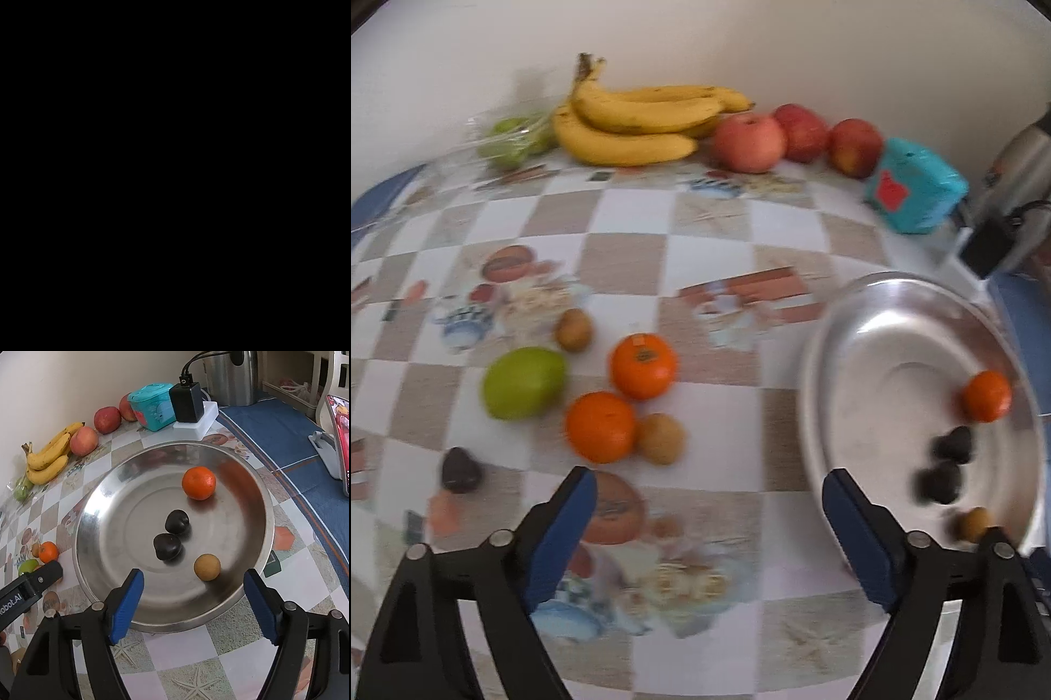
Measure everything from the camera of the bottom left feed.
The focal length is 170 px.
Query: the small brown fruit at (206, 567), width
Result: Best guess: 25 mm.
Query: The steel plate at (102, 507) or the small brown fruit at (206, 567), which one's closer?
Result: The small brown fruit is closer to the camera.
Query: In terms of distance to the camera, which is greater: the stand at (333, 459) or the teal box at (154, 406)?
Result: The teal box is further away.
